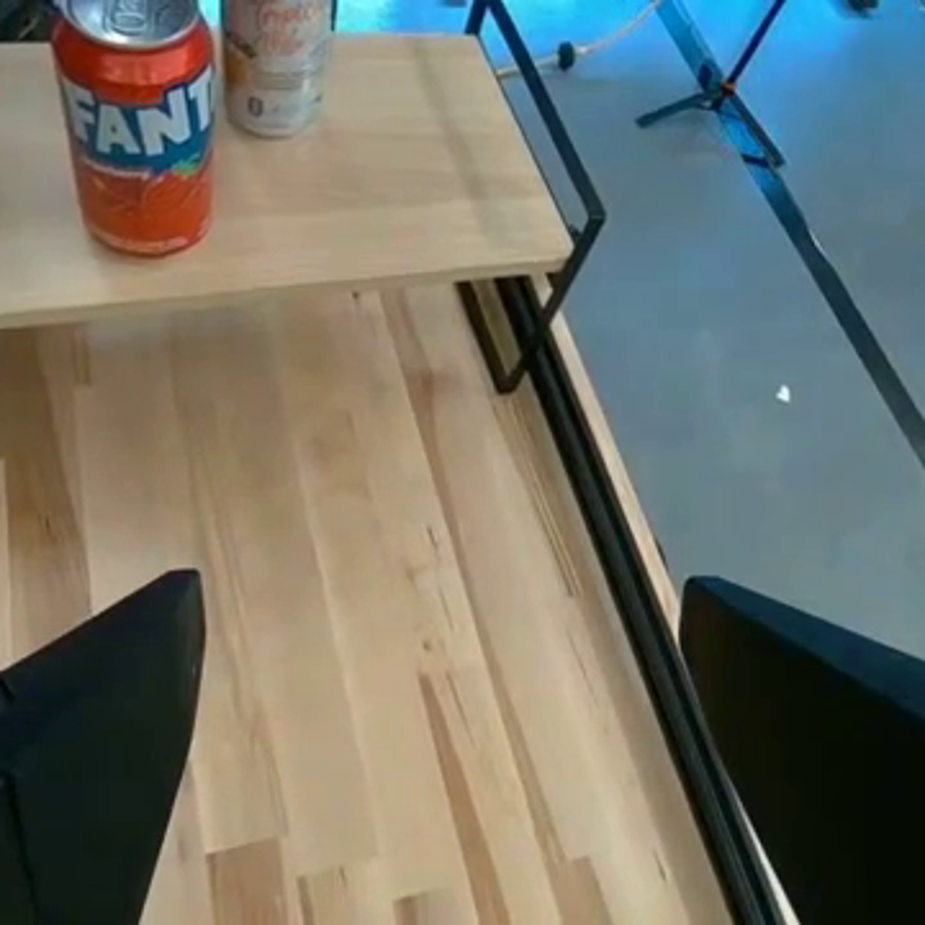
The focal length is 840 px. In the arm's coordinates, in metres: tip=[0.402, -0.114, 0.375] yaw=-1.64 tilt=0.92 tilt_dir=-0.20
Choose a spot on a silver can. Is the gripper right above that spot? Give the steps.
Silver can: at (286, 62)
Spot straight below the gripper: (286, 876)
Offset right in the picture: about -0.036 m
Offset up in the picture: about 0.375 m
Picture right, in the arm's axes = (cos(yaw), sin(yaw)) = (cos(-1.64), sin(-1.64)) = (-0.069, -0.998)
Picture up, in the arm's axes = (-sin(yaw), cos(yaw)) = (0.998, -0.069)
Move = offset right * picture right + offset up * picture up = -0.036 * (-0.069, -0.998) + 0.375 * (0.998, -0.069) = (0.377, 0.010) m
Goal = tip + move = (0.402, -0.114) + (0.377, 0.010) = (0.779, -0.104) m
Distance to move = sqrt(0.377^2 + 0.010^2) = 0.377 m
Lined up (within 0.02 m)? 0.377 >= 0.02, so no
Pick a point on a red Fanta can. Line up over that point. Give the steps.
Red Fanta can: at (132, 50)
Spot straight below the gripper: (286, 876)
Offset right in the picture: about -0.093 m
Offset up in the picture: about 0.264 m
Picture right, in the arm's axes = (cos(yaw), sin(yaw)) = (cos(-1.64), sin(-1.64)) = (-0.069, -0.998)
Picture up, in the arm's axes = (-sin(yaw), cos(yaw)) = (0.998, -0.069)
Move = offset right * picture right + offset up * picture up = -0.093 * (-0.069, -0.998) + 0.264 * (0.998, -0.069) = (0.270, 0.075) m
Goal = tip + move = (0.402, -0.114) + (0.270, 0.075) = (0.672, -0.039) m
Distance to move = sqrt(0.270^2 + 0.075^2) = 0.280 m
Lined up to begin with (within 0.02 m)? 0.280 >= 0.02, so no
